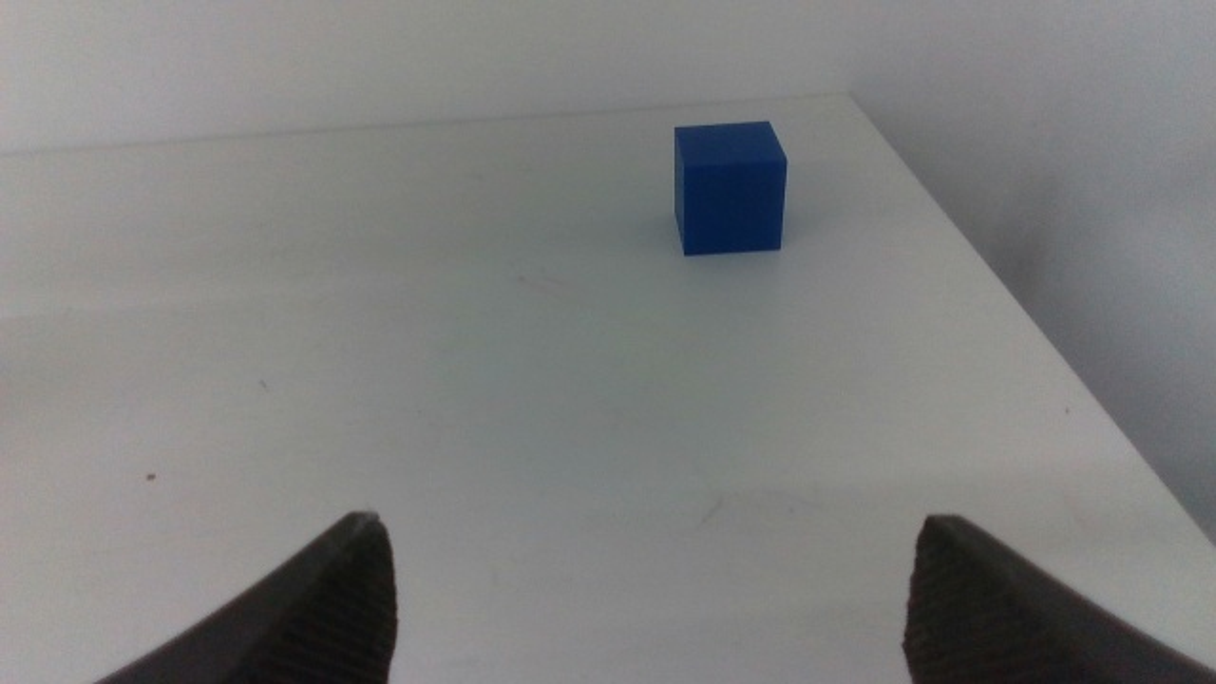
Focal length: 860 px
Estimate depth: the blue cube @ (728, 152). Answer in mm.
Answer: Approximately 430 mm
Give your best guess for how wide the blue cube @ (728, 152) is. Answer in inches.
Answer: Approximately 2.1 in
